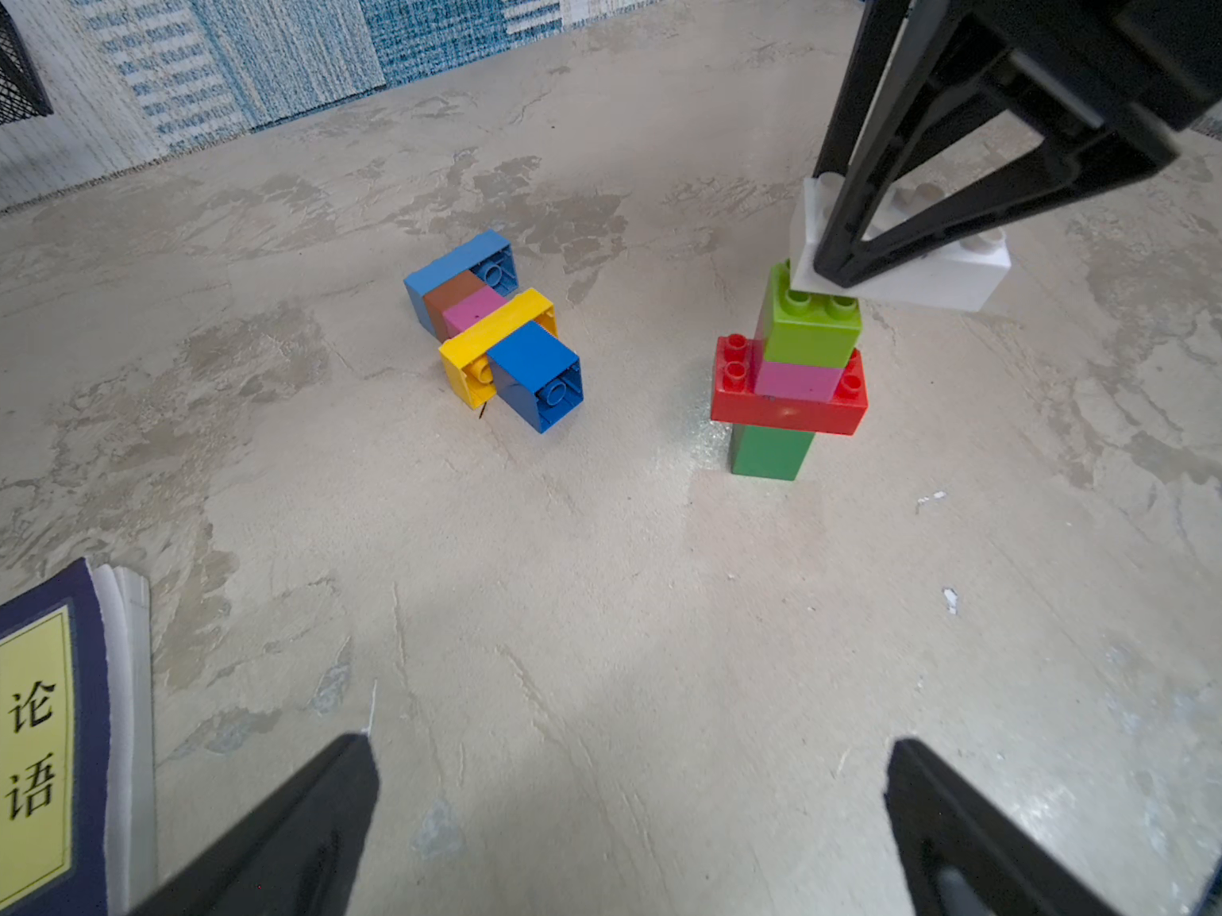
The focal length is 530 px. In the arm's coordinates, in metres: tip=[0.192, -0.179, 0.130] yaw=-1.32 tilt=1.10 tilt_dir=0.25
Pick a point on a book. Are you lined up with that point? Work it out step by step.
Book: pixel (28, 864)
Where the gripper would land if lowered straight down: (640, 818)
Gap right in the picture ≈ -0.195 m
Gap up in the picture ≈ -0.012 m
Picture right, in the arm's axes = (cos(yaw), sin(yaw)) = (cos(-1.32), sin(-1.32)) = (0.248, -0.969)
Picture up, in the arm's axes = (-sin(yaw), cos(yaw)) = (0.969, 0.248)
Move = gap right × picture right + gap up × picture up = -0.195 × (0.248, -0.969) + (-0.012) × (0.969, 0.248) = (-0.060, 0.186) m
New position = tip + move = (0.192, -0.179) + (-0.060, 0.186) = (0.132, 0.007) m
Length of the move = √((-0.060)² + 0.186²) = 0.195 m
Lined up (within 0.02 m)? 0.195 ≥ 0.02, so no
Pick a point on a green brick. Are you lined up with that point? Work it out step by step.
Green brick: pixel (807, 325)
Where the gripper would land if lowered straight down: (640, 818)
Gap right in the picture ≈ 0.060 m
Gap up in the picture ≈ 0.129 m
Picture right, in the arm's axes = (cos(yaw), sin(yaw)) = (cos(-1.32), sin(-1.32)) = (0.248, -0.969)
Picture up, in the arm's axes = (-sin(yaw), cos(yaw)) = (0.969, 0.248)
Move = gap right × picture right + gap up × picture up = 0.060 × (0.248, -0.969) + 0.129 × (0.969, 0.248) = (0.140, -0.026) m
New position = tip + move = (0.192, -0.179) + (0.140, -0.026) = (0.332, -0.205) m
Length of the move = √(0.140² + (-0.026)²) = 0.142 m
Lined up (within 0.02 m)? 0.142 ≥ 0.02, so no
